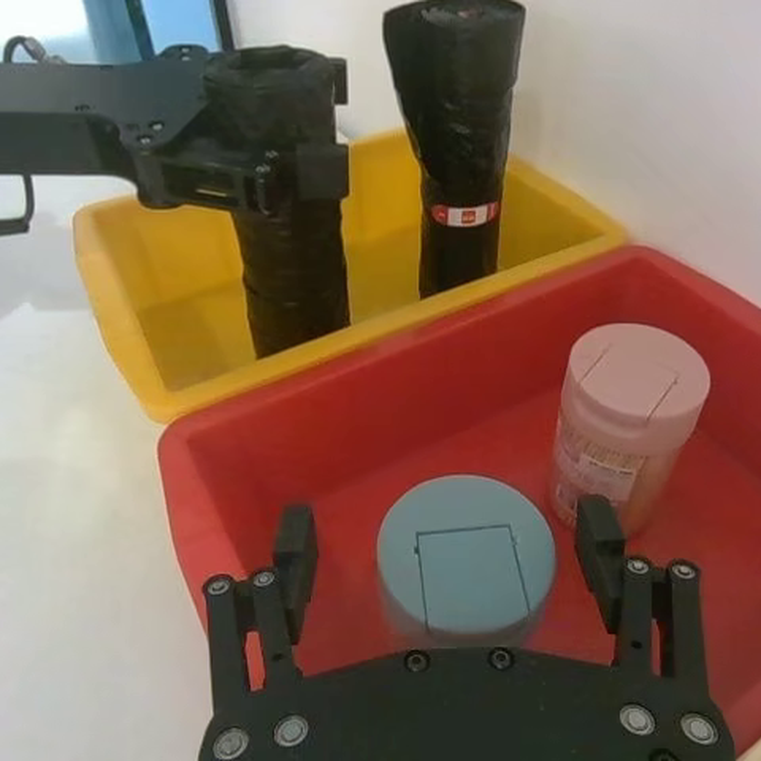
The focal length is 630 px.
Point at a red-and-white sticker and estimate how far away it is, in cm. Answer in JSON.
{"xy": [447, 214], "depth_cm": 31.5}
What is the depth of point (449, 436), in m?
0.301
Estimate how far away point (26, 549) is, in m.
0.277
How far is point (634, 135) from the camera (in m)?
0.299
